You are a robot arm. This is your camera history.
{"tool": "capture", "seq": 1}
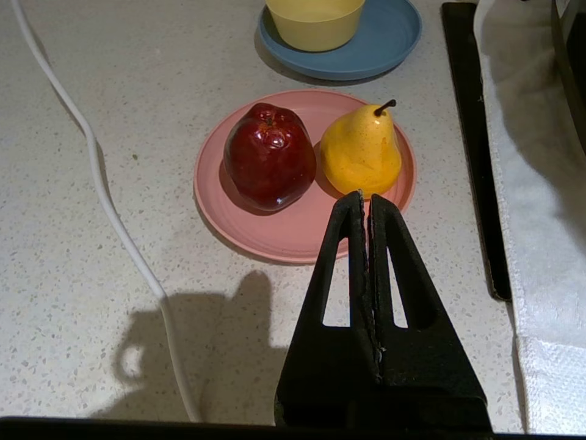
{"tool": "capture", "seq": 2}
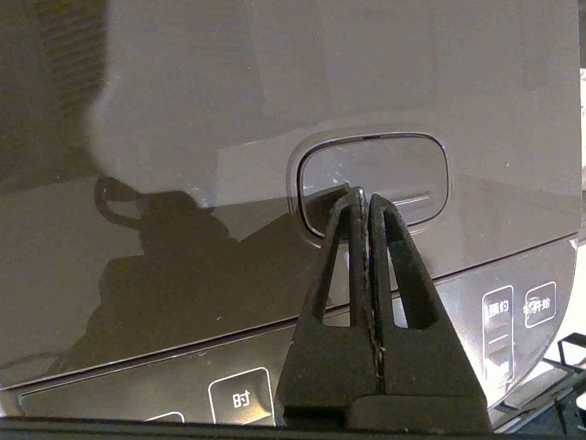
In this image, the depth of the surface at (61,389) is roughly 11 cm.
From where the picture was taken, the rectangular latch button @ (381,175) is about 14 cm away.
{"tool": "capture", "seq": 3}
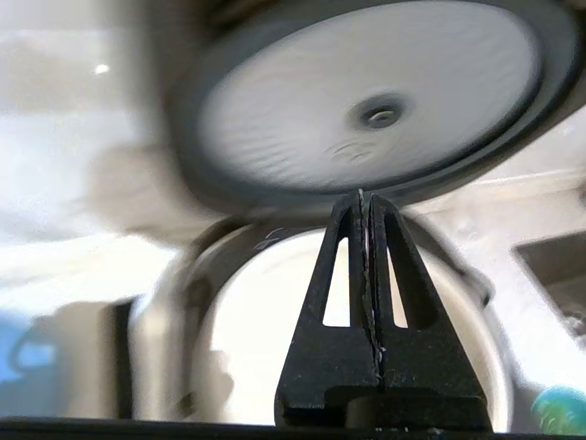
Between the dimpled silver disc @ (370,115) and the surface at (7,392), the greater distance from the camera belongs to the surface at (7,392).
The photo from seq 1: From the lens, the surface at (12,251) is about 36 cm away.
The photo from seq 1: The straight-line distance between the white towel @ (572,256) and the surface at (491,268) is 7 cm.
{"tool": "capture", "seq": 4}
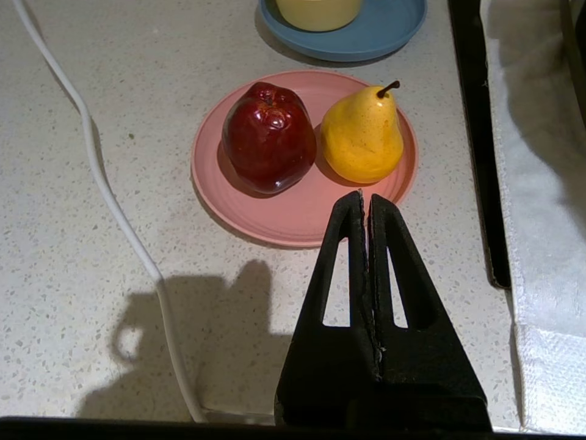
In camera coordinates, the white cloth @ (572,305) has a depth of 29 cm.
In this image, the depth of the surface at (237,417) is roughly 27 cm.
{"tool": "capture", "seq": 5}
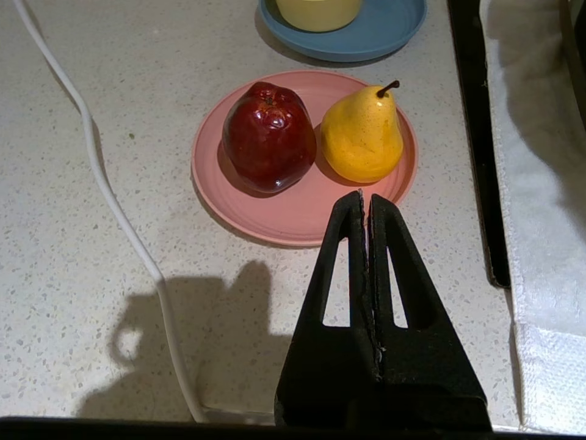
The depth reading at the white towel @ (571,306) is 29 cm.
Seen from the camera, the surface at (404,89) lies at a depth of 43 cm.
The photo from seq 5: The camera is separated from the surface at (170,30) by 49 cm.
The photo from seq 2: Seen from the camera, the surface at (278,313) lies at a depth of 13 cm.
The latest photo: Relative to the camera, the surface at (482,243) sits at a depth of 32 cm.
